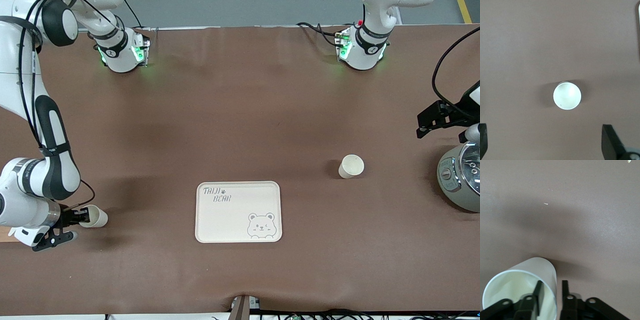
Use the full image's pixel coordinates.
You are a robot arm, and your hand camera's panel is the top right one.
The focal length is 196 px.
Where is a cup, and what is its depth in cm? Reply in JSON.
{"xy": [567, 95], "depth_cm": 58.6}
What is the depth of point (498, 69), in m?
0.616
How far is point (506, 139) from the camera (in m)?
0.632
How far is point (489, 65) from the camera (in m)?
0.614
